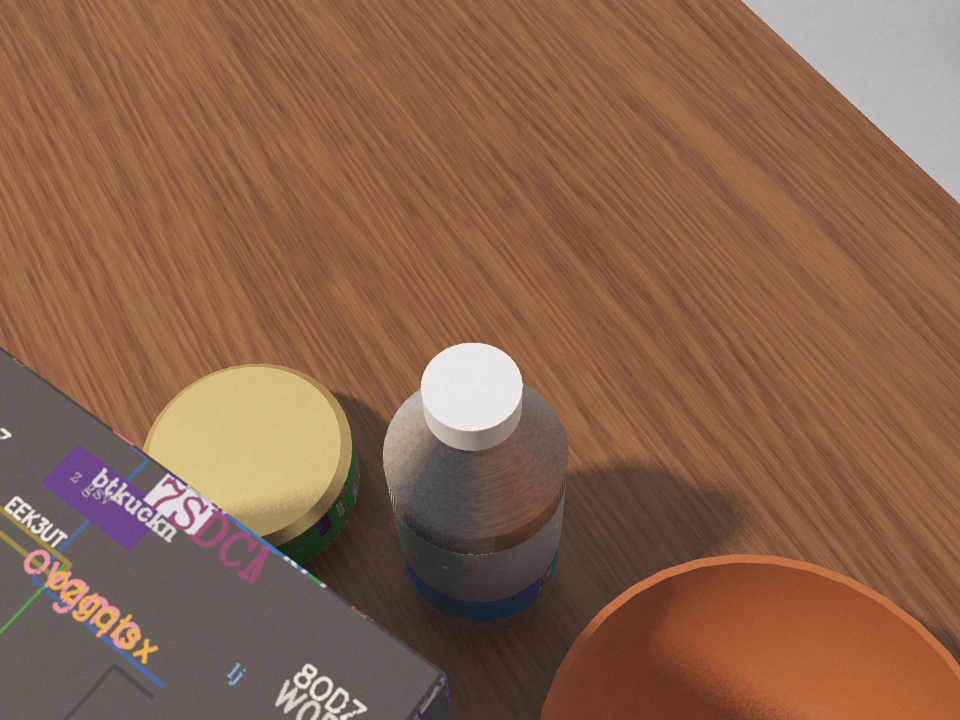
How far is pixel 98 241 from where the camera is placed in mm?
531

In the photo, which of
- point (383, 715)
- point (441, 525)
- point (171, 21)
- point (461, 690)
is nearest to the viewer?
point (383, 715)

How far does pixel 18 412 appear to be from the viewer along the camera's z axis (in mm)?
234

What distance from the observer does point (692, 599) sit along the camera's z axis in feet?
1.273

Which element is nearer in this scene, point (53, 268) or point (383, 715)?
point (383, 715)

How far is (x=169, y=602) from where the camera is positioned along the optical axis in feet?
0.693

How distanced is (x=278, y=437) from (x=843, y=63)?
160.0 cm

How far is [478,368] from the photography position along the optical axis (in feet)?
1.058

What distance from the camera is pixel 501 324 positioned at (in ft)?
1.644

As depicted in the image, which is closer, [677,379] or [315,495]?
[315,495]

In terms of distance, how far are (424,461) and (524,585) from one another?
8.3 centimetres

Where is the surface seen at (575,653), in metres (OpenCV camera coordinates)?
(0.032, 0.097, 0.359)

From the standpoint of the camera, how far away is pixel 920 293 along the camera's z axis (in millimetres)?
505

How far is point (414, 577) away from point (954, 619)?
213 millimetres

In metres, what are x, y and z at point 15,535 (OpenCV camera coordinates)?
(-0.094, 0.036, 0.219)

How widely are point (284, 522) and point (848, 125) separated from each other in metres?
0.354

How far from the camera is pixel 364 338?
499 mm
